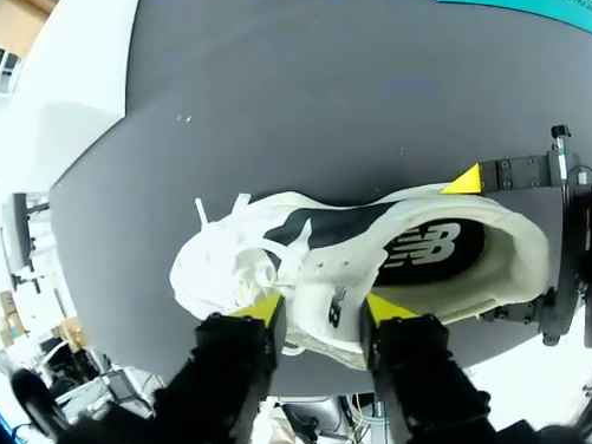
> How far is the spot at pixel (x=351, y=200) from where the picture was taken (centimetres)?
It's 20.5 cm away.
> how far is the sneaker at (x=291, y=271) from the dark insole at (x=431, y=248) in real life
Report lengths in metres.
About 0.102 m.
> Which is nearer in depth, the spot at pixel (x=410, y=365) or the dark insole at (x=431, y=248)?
It looks like the spot at pixel (x=410, y=365) is nearer.
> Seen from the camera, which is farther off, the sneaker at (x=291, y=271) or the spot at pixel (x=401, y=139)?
I think the spot at pixel (x=401, y=139).
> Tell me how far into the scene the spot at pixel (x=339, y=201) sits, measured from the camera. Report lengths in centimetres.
It's about 20.8 cm away.
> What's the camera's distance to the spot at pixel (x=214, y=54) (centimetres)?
It's about 21.6 cm away.
